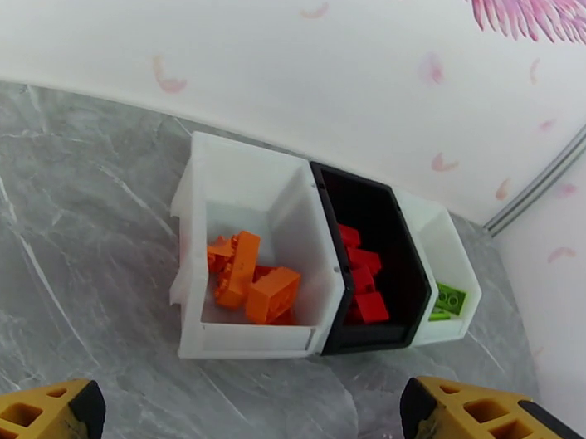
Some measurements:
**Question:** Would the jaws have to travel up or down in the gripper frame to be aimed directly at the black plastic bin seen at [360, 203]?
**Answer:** Down.

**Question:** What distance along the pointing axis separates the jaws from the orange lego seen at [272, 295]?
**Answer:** 155 mm.

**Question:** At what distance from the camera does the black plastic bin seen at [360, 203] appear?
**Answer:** 392 mm.

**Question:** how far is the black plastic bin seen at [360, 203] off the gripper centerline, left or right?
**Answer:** Right 123 mm.

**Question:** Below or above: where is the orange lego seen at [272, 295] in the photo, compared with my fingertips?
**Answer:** Above.

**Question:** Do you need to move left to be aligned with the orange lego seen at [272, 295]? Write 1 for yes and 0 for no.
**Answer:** 0

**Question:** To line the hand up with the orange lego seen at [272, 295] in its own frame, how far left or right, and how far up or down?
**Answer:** Right 12 mm / down 80 mm.

